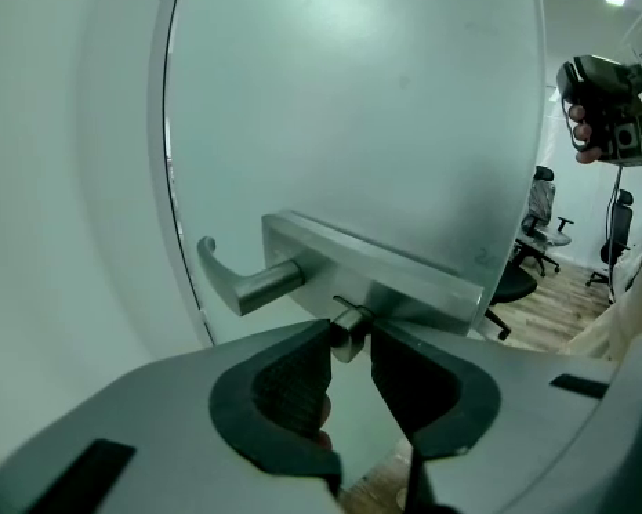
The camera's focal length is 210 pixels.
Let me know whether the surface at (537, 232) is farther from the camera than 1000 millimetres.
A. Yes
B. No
A.
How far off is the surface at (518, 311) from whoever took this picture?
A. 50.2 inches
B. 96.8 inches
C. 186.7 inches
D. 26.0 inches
A.
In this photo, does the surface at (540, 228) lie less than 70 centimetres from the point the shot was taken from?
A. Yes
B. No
B.
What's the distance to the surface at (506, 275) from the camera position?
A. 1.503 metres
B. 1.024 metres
B.
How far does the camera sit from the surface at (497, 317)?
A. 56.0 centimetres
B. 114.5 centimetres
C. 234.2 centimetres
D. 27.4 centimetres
B.
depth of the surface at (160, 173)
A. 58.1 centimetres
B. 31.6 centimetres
A.
